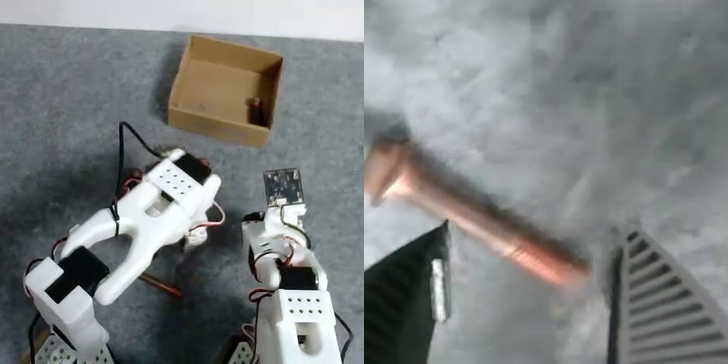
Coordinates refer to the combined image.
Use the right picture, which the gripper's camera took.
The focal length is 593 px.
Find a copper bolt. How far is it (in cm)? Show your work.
Pixel: (467, 218)
Opposite edges: (367, 157), (552, 283)
Size in the image = sqrt((552 - 367)^2 + (283 - 157)^2) = 224 px
Physical size ≈ 6.2 cm
Distance = focal length * physical size / size in the image = 593 * 6.2 / 224 = 16.4 cm
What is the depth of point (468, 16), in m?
0.130
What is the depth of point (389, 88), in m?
0.147
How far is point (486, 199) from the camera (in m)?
0.159
